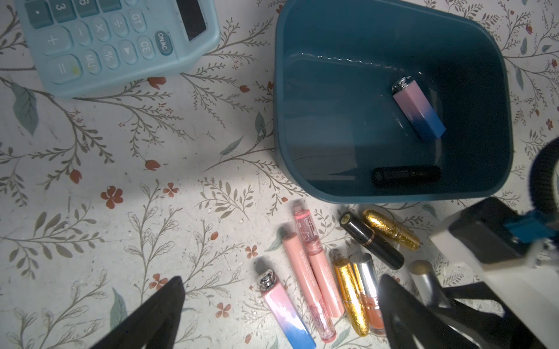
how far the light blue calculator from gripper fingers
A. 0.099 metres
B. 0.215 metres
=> B
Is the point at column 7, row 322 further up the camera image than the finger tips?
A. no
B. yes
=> A
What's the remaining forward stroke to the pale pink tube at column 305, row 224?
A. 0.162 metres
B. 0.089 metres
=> B
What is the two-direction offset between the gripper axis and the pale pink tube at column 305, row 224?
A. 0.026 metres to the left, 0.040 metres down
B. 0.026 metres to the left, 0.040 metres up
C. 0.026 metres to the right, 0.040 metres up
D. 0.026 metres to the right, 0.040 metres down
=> D
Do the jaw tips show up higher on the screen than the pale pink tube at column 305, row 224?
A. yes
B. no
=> B
